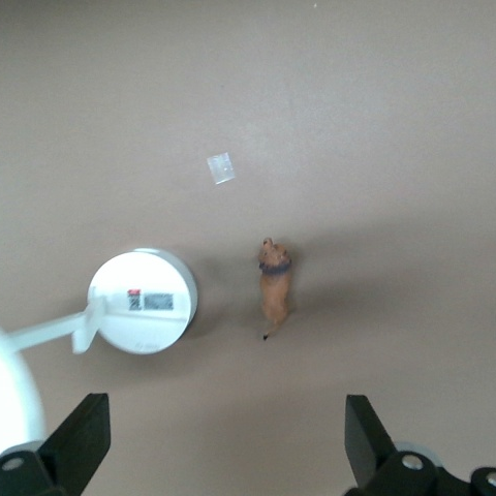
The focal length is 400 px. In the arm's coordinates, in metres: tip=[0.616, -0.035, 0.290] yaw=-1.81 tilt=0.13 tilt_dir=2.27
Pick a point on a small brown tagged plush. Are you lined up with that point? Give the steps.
Small brown tagged plush: pixel (275, 260)
Going straight down, the gripper lands at: (262, 268)
Error right in the picture ≈ 0.012 m
Error up in the picture ≈ 0.009 m
Picture right, in the arm's axes = (cos(yaw), sin(yaw)) = (cos(-1.81), sin(-1.81)) = (-0.237, -0.972)
Picture up, in the arm's axes = (-sin(yaw), cos(yaw)) = (0.972, -0.237)
Move = error right × picture right + error up × picture up = 0.012 × (-0.237, -0.972) + 0.009 × (0.972, -0.237) = (0.006, -0.014) m
Target = tip + move = (0.616, -0.035) + (0.006, -0.014) = (0.622, -0.049) m
Distance to move = √(0.006² + (-0.014)²) = 0.015 m
Lined up (within 0.02 m)? 0.015 < 0.02, so yes
